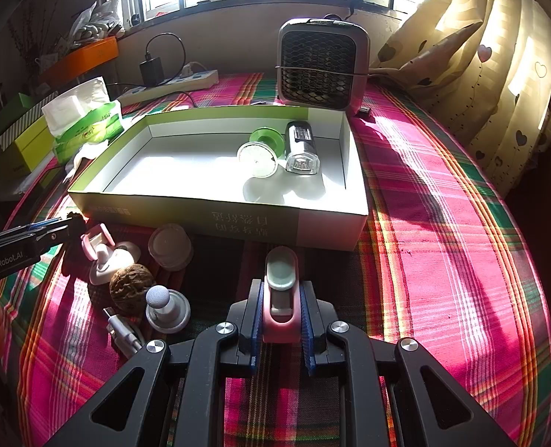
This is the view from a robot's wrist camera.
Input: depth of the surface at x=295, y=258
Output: 118 mm from the camera.
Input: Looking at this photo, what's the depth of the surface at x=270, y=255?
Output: Its depth is about 120 mm.
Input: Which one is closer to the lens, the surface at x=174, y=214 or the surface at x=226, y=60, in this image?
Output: Looks like the surface at x=174, y=214.
